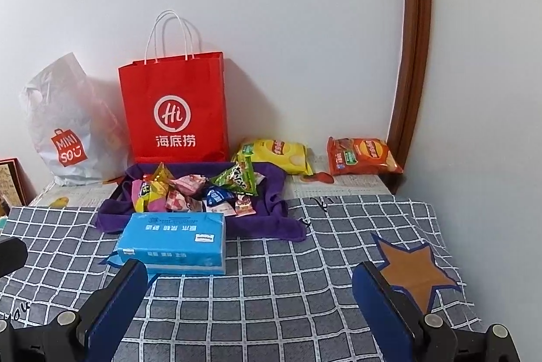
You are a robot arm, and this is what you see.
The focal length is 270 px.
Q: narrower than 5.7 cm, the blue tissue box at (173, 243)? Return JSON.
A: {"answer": false}
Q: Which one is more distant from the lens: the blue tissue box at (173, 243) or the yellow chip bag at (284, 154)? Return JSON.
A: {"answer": "yellow chip bag"}
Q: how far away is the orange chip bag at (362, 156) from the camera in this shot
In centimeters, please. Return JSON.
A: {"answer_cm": 63.5}
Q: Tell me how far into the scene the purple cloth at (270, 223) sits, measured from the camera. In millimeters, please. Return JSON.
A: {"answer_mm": 437}
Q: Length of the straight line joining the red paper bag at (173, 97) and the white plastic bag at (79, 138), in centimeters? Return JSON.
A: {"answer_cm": 24.8}
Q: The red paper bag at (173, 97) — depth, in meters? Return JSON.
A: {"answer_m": 0.531}
